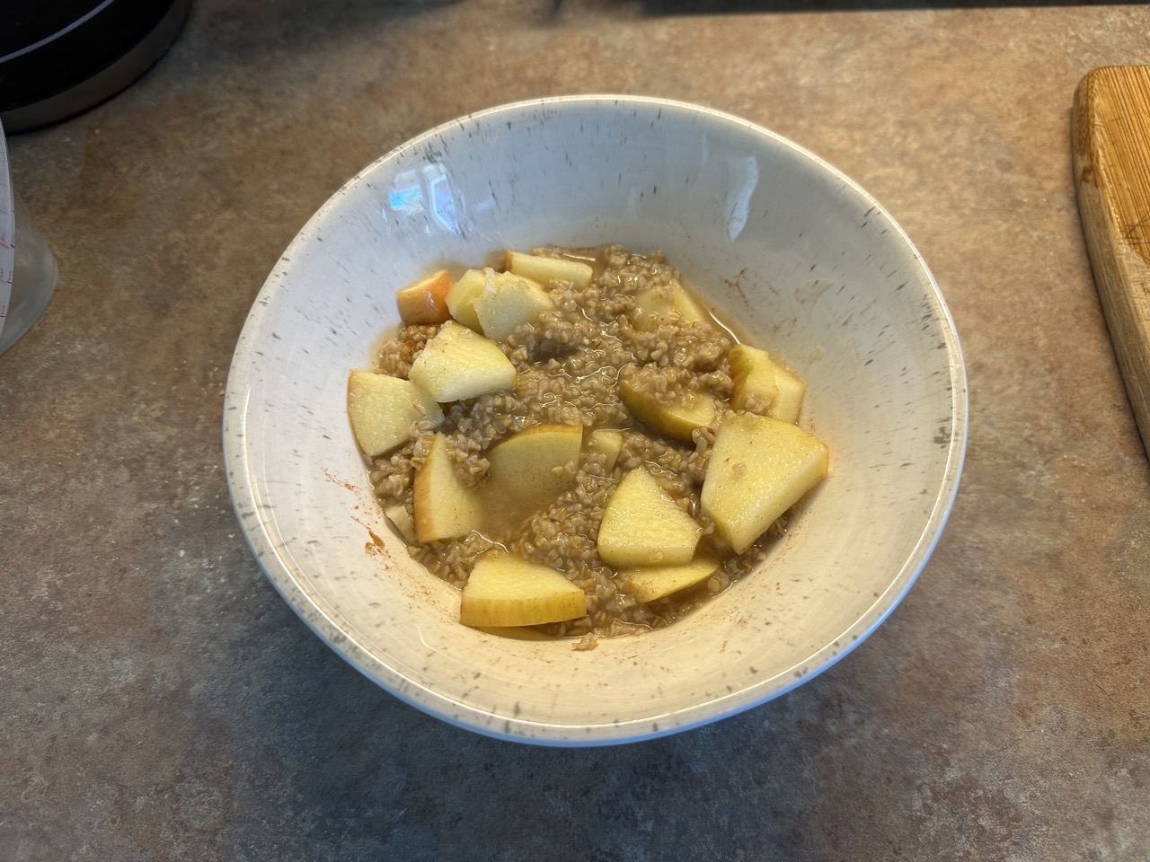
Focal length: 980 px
Question: What's the straight distance from the apple chunk at column 758, row 475 over to the steel-cut oatmeal at column 591, row 429?
A: 0.049 m
B: 0.100 m
Answer: A

Question: Has the steel-cut oatmeal got more than 0.1 m of space between it and the camera?
A: No
B: Yes
Answer: B

Question: Looking at this photo, what's the depth of the apple chunk at column 758, row 475?
A: 0.242 m
B: 0.165 m
C: 0.112 m
Answer: A

Question: How far off is the spot at column 74, row 453 from whoever took this picture?
A: 0.919 m
B: 0.524 m
C: 0.299 m
D: 0.171 m
Answer: C

Question: Which is closest to the camera between the spot at column 13, row 628 and the spot at column 54, row 378?
A: the spot at column 54, row 378
B: the spot at column 13, row 628
Answer: B

